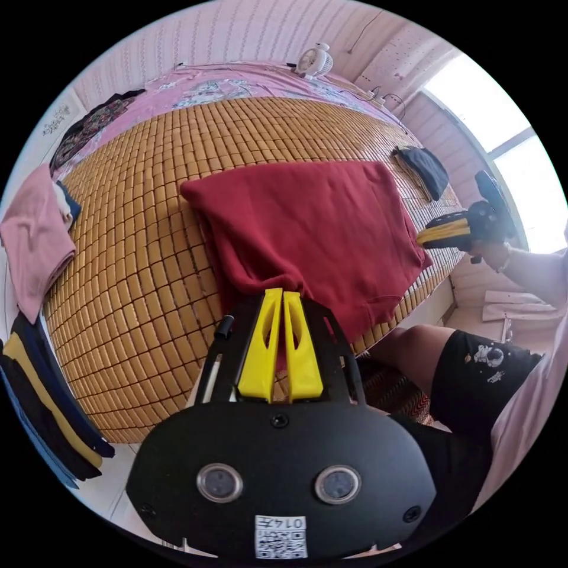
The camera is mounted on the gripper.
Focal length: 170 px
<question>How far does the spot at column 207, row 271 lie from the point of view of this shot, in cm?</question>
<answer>Roughly 30.7 cm.</answer>
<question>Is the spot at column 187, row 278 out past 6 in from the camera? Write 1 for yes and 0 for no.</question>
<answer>1</answer>
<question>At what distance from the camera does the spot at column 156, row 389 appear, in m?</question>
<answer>Roughly 0.243 m.</answer>
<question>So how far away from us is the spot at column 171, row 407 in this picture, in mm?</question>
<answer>Roughly 245 mm.</answer>
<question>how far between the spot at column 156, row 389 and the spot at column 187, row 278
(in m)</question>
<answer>Roughly 0.243 m.</answer>
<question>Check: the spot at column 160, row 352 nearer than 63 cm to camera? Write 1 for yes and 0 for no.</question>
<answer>1</answer>
